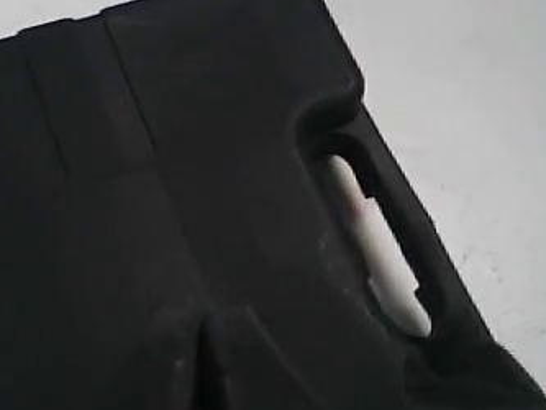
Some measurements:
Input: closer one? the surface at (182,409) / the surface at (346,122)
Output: the surface at (182,409)
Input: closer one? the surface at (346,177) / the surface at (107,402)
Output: the surface at (107,402)
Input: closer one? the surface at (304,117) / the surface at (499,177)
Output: the surface at (304,117)
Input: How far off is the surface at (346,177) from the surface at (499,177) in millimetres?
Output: 75 mm
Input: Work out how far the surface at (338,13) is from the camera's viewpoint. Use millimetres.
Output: 434 mm
